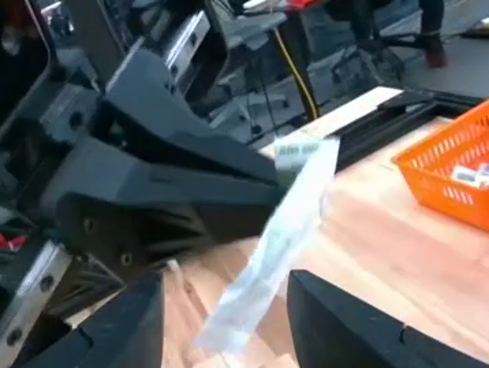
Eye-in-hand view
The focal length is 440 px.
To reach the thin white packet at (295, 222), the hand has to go right.
